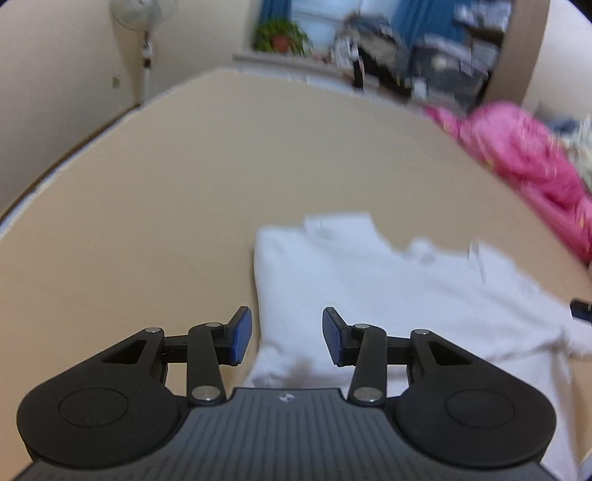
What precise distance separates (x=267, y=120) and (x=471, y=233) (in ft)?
1.742

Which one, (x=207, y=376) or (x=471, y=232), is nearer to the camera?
(x=207, y=376)

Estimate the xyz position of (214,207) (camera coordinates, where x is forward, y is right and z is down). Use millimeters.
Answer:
(345, -102, -53)

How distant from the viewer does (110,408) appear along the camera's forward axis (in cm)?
4.7

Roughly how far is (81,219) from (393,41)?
2.337 metres

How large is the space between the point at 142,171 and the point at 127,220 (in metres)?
0.123

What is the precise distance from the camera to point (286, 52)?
1786 millimetres

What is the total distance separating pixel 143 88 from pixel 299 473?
2.182m

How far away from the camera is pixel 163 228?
300 mm

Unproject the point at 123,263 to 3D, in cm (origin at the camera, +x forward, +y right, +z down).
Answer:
(25.2, -18.1, 1.6)

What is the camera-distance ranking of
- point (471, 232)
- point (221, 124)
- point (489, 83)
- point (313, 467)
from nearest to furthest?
point (313, 467), point (471, 232), point (221, 124), point (489, 83)

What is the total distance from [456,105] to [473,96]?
0.197m

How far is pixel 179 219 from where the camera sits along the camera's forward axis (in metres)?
0.316

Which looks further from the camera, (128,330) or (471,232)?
(471,232)

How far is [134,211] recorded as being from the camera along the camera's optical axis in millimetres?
311

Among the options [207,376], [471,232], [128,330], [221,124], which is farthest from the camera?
[221,124]

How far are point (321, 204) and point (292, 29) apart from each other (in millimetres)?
2116

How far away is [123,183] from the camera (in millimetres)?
350

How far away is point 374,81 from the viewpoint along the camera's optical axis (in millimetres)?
1638

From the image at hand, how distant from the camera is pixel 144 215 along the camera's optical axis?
0.309 meters

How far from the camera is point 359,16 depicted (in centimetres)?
151.1

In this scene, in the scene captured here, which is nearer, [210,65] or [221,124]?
[221,124]

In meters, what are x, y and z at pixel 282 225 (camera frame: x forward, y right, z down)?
(0.344, -0.014, -0.029)
